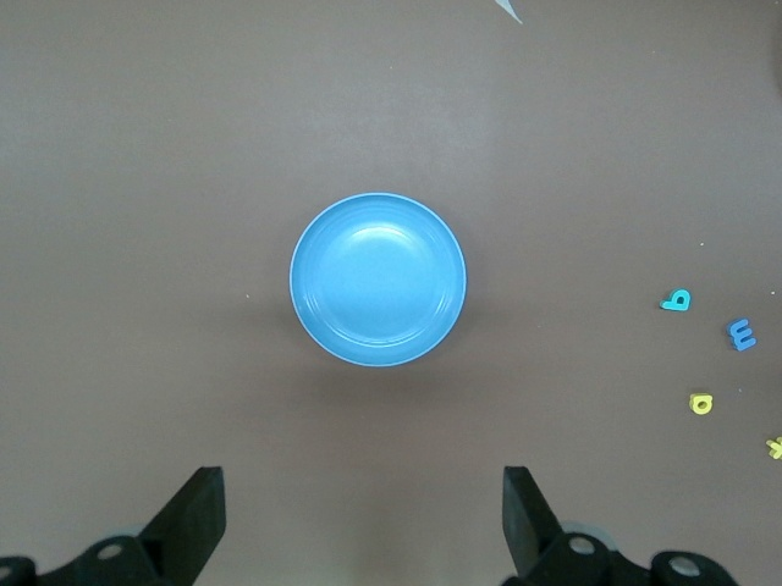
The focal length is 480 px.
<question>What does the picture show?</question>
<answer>A blue plate sits on a plain grey-brown surface, with a few small colorful letter-like pieces to the right and two dark gripper fingers at the bottom.</answer>
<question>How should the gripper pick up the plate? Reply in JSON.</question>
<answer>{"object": "plate", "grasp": "pinch the rim at one edge", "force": "gentle", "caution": "keep it level while lifting"}</answer>
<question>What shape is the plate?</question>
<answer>The plate is round.</answer>
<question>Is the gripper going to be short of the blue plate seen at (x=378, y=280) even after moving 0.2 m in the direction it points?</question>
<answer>Yes.</answer>
